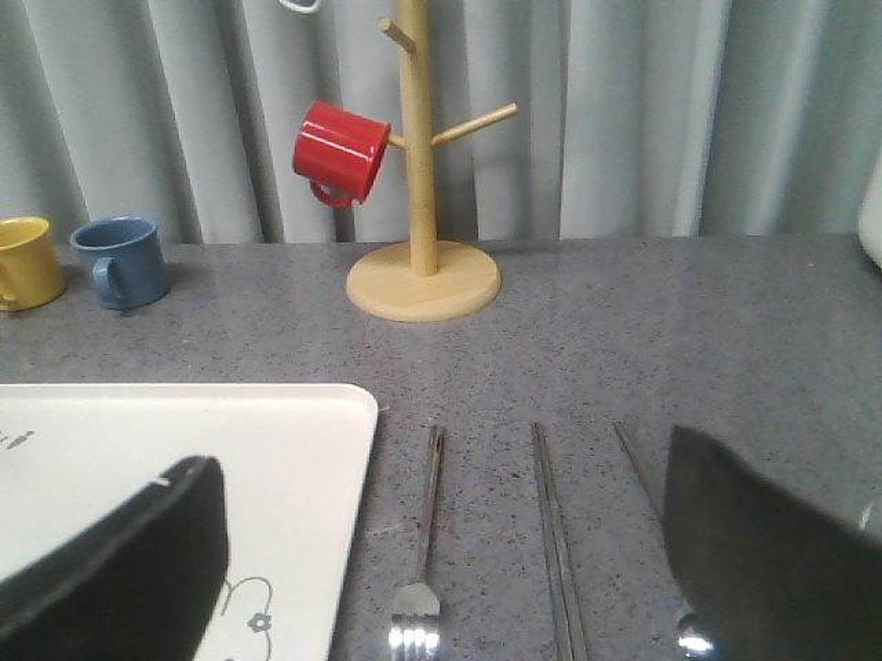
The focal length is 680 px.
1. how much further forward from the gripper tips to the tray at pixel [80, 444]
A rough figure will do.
Approximately 31 centimetres.
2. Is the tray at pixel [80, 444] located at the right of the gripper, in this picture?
No.
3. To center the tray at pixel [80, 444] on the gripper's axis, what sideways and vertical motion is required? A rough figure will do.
Left 25 centimetres / down 18 centimetres.
